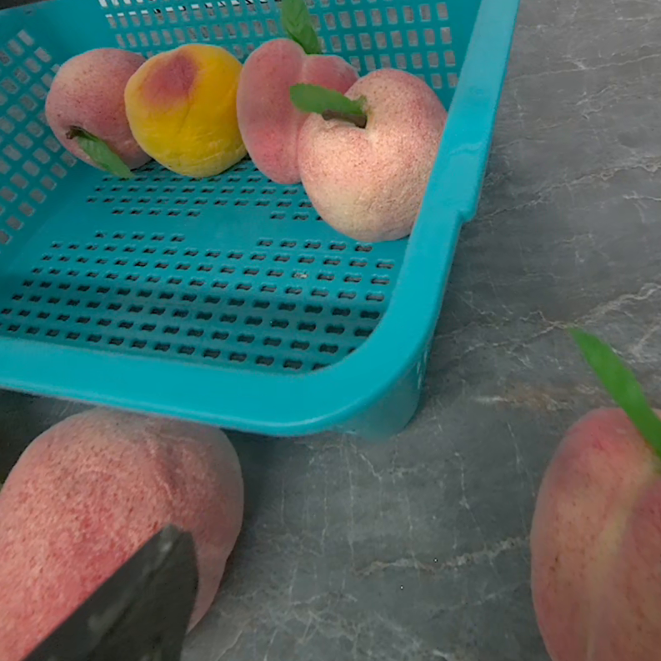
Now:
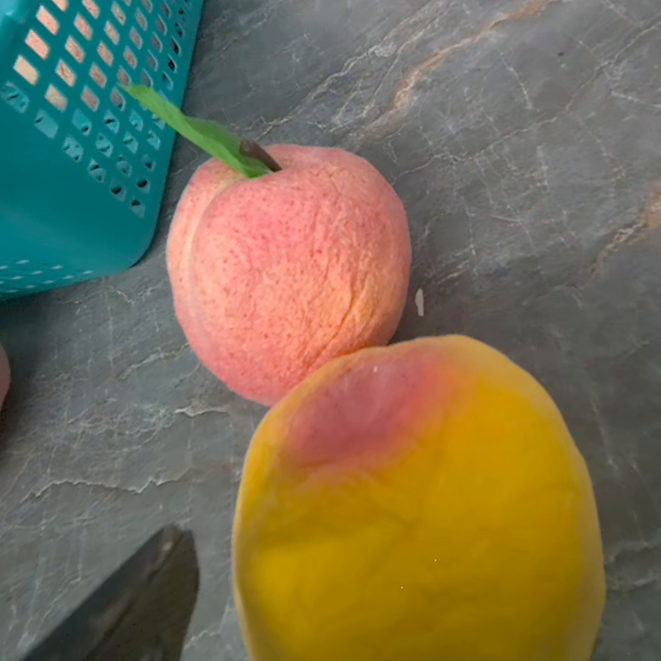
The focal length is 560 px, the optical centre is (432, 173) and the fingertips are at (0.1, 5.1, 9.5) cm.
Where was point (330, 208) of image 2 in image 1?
out of view
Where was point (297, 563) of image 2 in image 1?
out of view
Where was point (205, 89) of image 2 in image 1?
[469, 252]
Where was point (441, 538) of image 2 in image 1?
out of view
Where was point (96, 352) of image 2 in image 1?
[332, 523]
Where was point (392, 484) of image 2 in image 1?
out of view
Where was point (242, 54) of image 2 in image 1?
[513, 229]
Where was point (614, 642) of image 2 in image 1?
out of view
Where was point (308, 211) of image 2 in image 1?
out of view
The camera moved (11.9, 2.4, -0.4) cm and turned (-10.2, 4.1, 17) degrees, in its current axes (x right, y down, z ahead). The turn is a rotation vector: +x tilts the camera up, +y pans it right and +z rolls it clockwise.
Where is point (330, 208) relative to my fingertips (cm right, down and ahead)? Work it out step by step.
Match in image 1: out of view, so can't triangulate
Depth ≈ 15.0 cm
Right of the camera = (x − centre x) × depth ÷ focal length = (330 − 432) × 15.0 ÷ 560 = -2.7 cm
Down from the camera = (y − centre y) × depth ÷ focal length = (208 − 173) × 15.0 ÷ 560 = 0.9 cm
Offset = (right, down, depth) − fingertips = (-2.7, 0.9, 15.0) − (0.1, 5.1, 9.5) = (-2.8, -4.2, 5.5) cm
Would closing now pinch that exact spot? no
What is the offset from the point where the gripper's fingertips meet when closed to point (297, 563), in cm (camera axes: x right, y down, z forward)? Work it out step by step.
Match in image 1: out of view, so can't triangulate
Depth ≈ 9.1 cm
Right of the camera ≈ -2.2 cm
Down from the camera ≈ 5.9 cm
Offset = (right, down, depth) − fingertips = (-2.2, 5.9, 9.1) − (0.1, 5.1, 9.5) = (-2.3, 0.8, -0.4) cm
Would closing now pinch that exact spot? maybe
